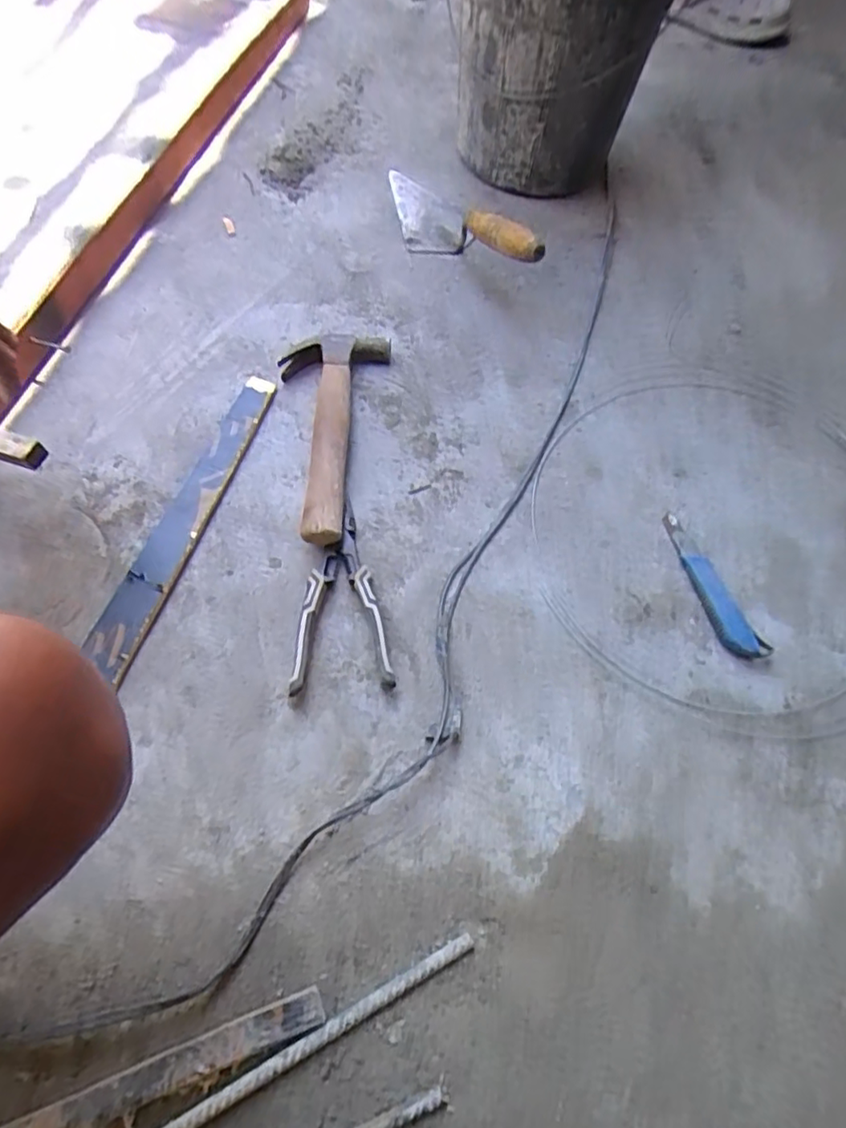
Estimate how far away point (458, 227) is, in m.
0.758
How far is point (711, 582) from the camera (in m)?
0.601
